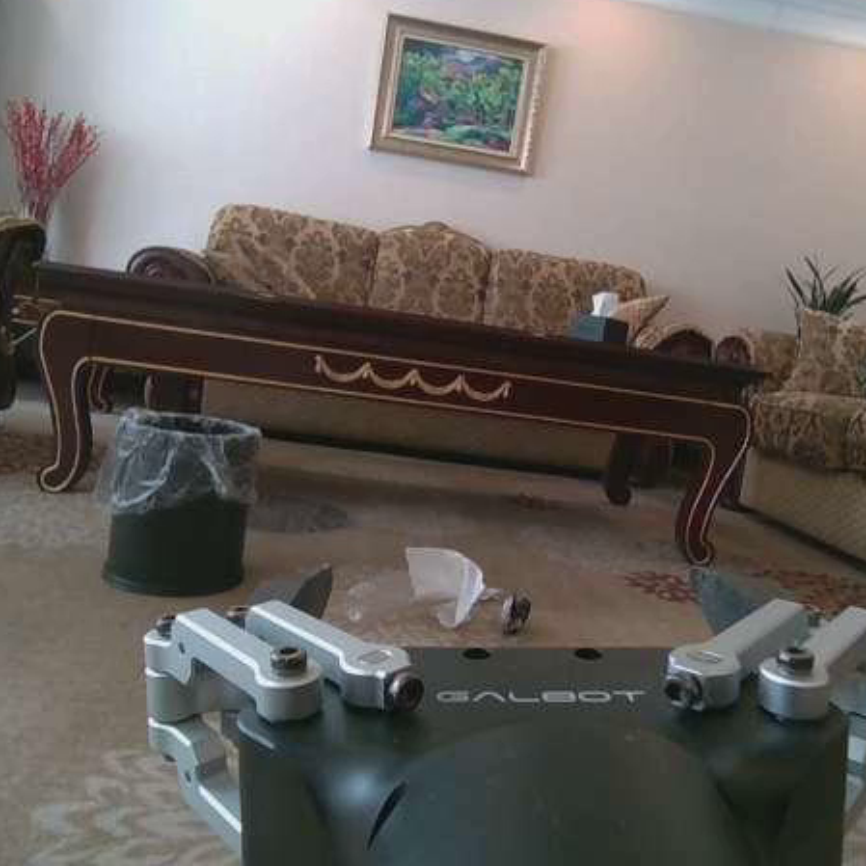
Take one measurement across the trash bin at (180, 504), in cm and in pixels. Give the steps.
Physical size ~ 22.3 cm
Opposite edges: (101, 496), (245, 512)
Size in pixels = sqrt((245 - 101)**2 + (512 - 496)**2) = 145 px
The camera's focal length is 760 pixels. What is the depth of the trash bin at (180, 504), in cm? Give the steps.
Depth = focal length * physical size / size in pixels = 760 * 22.3 / 145 = 116.9 cm
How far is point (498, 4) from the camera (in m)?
3.710
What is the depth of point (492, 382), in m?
1.775
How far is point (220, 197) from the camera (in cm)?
365.4
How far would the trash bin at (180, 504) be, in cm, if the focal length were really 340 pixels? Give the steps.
Depth = focal length * physical size / size in pixels = 340 * 22.3 / 145 = 52.3 cm
